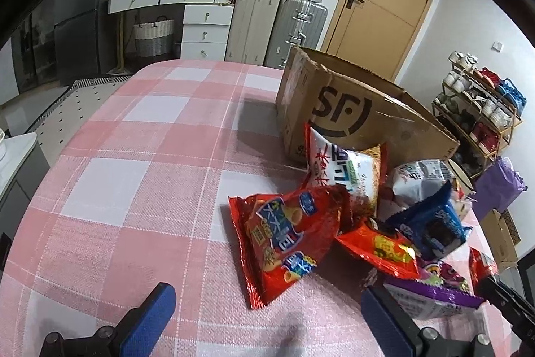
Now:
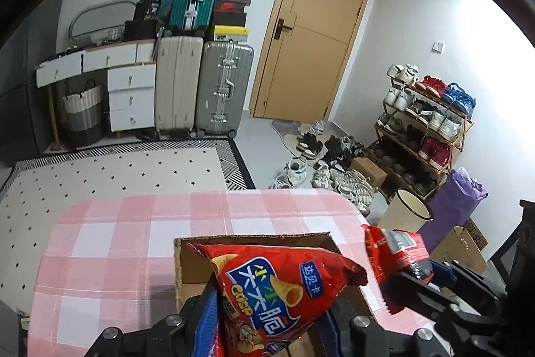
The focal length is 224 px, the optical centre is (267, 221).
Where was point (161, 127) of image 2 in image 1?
hidden
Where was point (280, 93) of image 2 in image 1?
[346, 58]
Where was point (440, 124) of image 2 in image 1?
[492, 111]
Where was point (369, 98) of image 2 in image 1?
[429, 80]
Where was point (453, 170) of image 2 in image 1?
[499, 157]
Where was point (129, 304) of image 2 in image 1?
[222, 103]
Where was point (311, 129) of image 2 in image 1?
hidden
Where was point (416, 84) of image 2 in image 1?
[474, 72]
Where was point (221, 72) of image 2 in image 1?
[295, 23]
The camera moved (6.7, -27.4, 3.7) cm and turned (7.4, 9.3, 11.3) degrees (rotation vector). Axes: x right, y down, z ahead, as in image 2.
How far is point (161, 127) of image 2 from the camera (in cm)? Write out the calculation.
Same point in image 1: hidden, so can't triangulate
Depth ≈ 166.4 cm
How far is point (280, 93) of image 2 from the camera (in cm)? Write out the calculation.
Same point in image 1: (346, 58)
Lens distortion: too large to triangulate
Depth ≈ 227.6 cm
